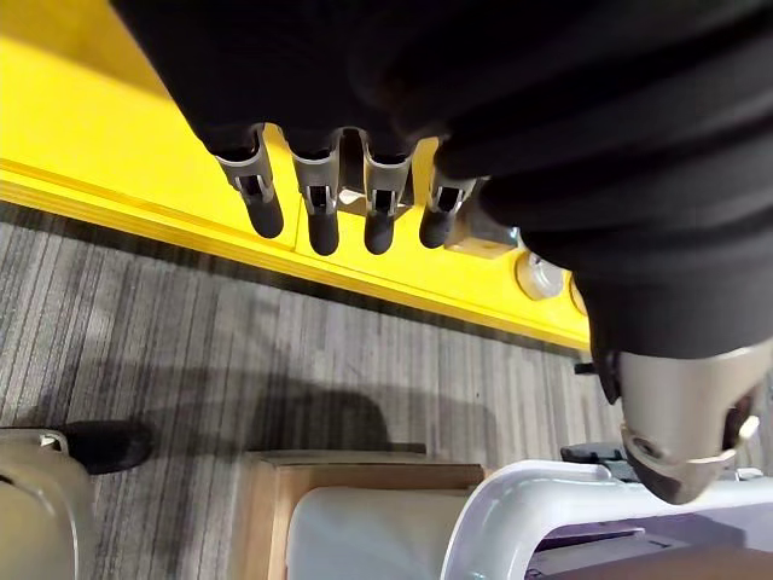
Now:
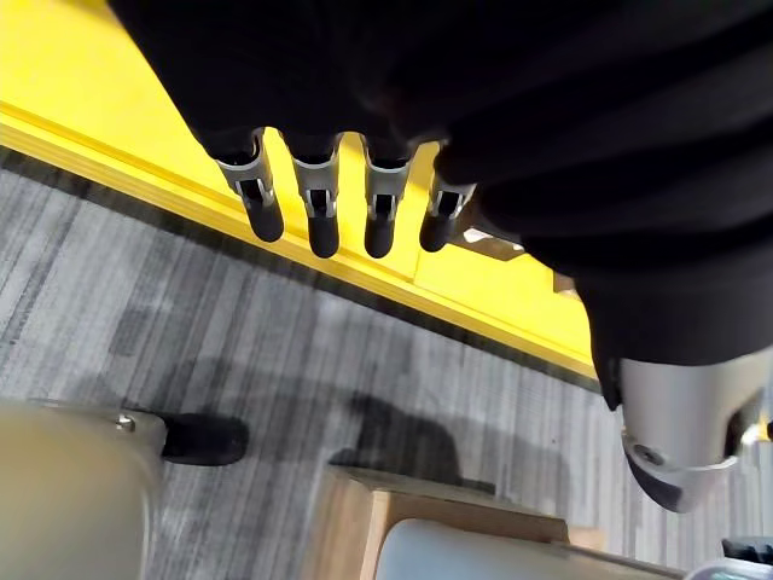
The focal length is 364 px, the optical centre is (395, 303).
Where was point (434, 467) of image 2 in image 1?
[362, 436]
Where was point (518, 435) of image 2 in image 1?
[443, 394]
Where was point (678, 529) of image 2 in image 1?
hidden
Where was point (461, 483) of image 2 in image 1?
[391, 448]
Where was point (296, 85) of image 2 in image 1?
on the gripper
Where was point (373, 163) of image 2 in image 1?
on the gripper
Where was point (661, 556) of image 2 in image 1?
hidden
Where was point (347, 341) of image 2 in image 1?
[254, 325]
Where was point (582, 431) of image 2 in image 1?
[504, 382]
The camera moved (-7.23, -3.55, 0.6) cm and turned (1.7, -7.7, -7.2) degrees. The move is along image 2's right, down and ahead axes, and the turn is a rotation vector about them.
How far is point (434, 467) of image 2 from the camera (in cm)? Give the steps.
In image 1: (362, 436)
Lens distortion: small
With the camera's turn undone = (362, 436) rotated by (-1.7, 7.7, 7.2) degrees = (394, 445)
Shift in x = 394 - 434 = -40 px
Pixels from centre = 394 - 395 = -1 px
Depth = (focal length * move right - pixels from centre * move ahead) / shift = (364 * (-7.23) - (-1) * 0.6) / (-40) = (-2631.72 - (-0.6)) / (-40) = -2631.12 / (-40) = 65.8 cm
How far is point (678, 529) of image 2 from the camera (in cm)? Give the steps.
In image 1: hidden, so can't triangulate
Estimated depth ~ 91.7 cm
